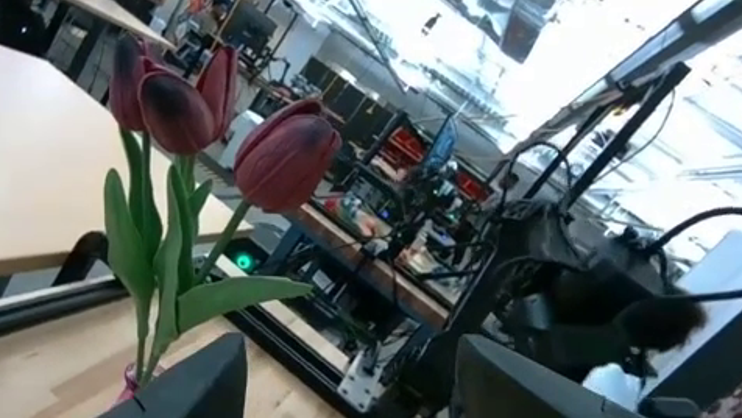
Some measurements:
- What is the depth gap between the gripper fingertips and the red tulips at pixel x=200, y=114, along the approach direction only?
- 13.6 centimeters.
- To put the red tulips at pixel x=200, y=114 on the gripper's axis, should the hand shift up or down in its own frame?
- Up.
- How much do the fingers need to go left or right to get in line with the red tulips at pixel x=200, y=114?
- Left: 6.0 centimeters.
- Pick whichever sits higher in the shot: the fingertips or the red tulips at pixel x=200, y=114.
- The red tulips at pixel x=200, y=114.
